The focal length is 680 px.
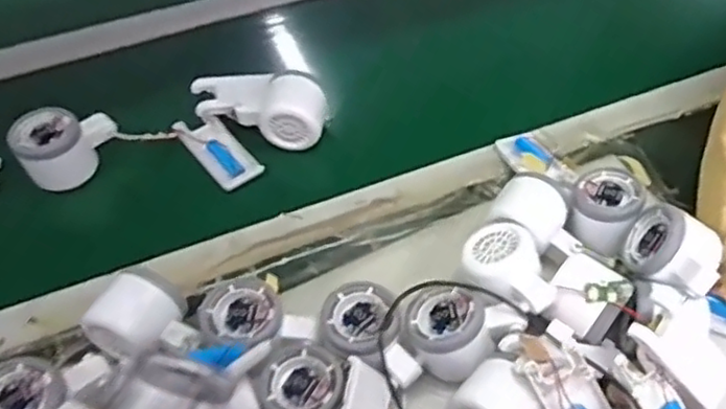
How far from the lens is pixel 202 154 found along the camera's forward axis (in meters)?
0.682

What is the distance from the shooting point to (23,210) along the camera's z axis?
0.669 meters

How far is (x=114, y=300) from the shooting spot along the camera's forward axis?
1.694ft

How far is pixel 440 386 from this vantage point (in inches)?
19.86

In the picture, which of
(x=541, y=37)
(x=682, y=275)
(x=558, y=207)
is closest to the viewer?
(x=682, y=275)

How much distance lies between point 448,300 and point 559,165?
183mm

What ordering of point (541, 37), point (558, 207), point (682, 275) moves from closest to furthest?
point (682, 275), point (558, 207), point (541, 37)

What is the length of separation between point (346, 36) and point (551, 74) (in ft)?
0.787

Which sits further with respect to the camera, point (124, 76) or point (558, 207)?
point (124, 76)

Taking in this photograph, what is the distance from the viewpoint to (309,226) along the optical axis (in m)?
0.606

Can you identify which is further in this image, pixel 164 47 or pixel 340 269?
pixel 164 47

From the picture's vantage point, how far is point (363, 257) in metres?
0.585

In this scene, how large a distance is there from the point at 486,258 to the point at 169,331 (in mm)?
245

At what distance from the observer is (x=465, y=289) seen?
49.6cm

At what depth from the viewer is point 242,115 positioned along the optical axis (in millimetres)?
680

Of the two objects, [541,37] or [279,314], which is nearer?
[279,314]

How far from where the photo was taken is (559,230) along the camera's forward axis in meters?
0.544

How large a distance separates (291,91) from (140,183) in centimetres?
18.5

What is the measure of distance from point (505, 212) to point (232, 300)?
0.222 metres

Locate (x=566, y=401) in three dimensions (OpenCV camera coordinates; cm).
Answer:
(13.6, 13.1, 43.3)

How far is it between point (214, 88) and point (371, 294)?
0.302 m

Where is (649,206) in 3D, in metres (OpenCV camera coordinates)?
(0.230, 0.002, 0.529)

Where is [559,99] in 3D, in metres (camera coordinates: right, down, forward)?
(0.232, -0.121, 0.797)
